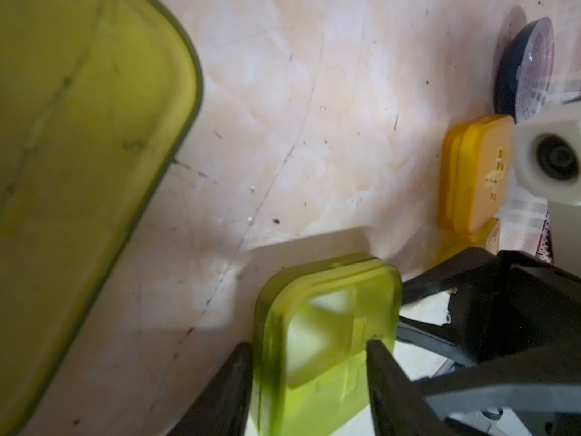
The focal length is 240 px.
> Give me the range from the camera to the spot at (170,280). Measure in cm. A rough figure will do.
8
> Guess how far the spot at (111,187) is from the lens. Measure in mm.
64
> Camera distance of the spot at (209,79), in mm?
70
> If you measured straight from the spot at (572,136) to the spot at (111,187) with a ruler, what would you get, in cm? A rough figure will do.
15
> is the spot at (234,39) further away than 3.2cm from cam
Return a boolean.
True
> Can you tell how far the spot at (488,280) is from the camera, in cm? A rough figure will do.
13
